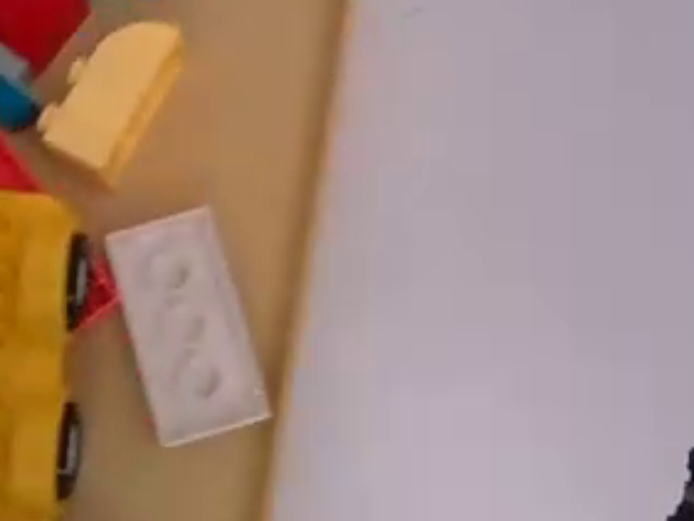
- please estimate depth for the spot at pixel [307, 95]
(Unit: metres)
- Approximately 0.311 metres.
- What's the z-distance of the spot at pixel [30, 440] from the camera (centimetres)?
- Approximately 25.4 centimetres.
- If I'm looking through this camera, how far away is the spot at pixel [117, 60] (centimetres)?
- Approximately 27.1 centimetres.
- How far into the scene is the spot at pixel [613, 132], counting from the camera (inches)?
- Approximately 12.8 inches.
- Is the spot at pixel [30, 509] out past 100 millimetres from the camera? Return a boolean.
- True
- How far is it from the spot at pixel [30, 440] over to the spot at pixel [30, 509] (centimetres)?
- Approximately 1.9 centimetres.
